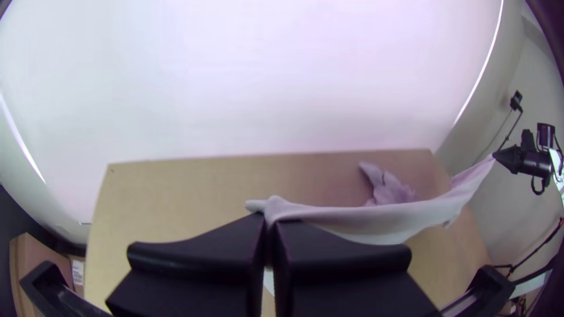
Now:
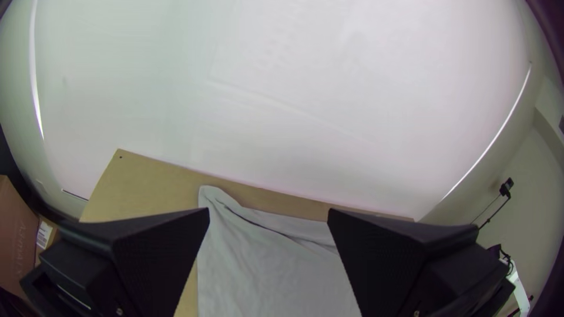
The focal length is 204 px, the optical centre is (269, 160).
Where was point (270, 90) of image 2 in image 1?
[225, 53]
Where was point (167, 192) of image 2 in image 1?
[162, 189]
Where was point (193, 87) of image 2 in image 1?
[151, 80]
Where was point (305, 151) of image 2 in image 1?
[287, 103]
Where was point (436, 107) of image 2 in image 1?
[416, 23]
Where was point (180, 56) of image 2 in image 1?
[128, 57]
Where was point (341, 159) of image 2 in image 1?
[330, 102]
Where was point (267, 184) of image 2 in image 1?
[261, 149]
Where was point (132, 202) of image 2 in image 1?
[132, 209]
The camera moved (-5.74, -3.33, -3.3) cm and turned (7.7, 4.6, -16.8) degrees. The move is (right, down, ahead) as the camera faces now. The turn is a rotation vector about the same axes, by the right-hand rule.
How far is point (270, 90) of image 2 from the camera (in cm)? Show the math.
Same point in image 1: (225, 53)
Lens distortion: too large to triangulate
Depth by eye ≈ 38.9 cm
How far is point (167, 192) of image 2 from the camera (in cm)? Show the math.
Same point in image 1: (162, 189)
Lens distortion: too large to triangulate
Depth by eye ≈ 42.2 cm
